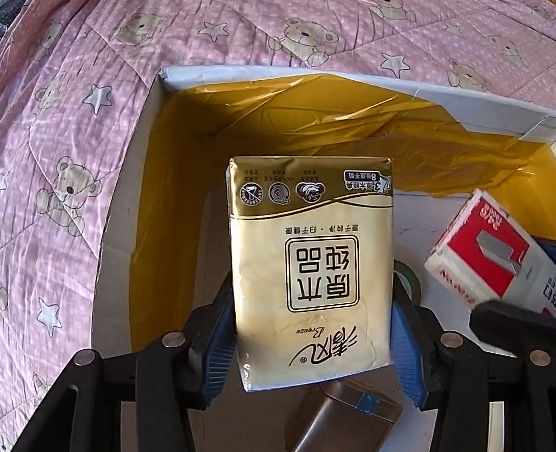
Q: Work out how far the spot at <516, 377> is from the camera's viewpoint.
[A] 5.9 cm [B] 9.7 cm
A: A
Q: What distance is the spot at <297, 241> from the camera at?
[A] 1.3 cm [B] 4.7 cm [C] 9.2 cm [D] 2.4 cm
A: C
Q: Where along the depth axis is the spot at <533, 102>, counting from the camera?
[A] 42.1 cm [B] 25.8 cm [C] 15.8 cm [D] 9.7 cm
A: B
